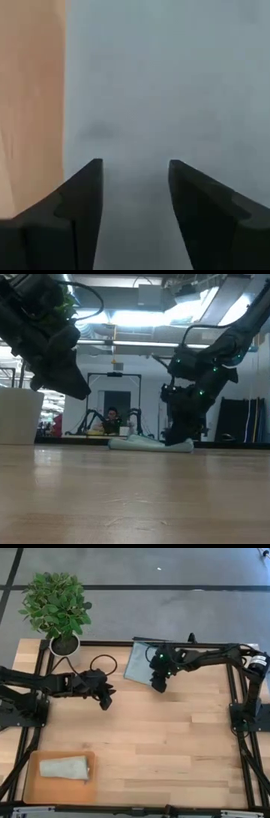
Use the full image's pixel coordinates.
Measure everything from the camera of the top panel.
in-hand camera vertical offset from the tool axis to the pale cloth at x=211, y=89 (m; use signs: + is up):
0.035
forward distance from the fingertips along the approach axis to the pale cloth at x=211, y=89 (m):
0.027
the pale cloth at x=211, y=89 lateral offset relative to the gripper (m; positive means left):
-0.039
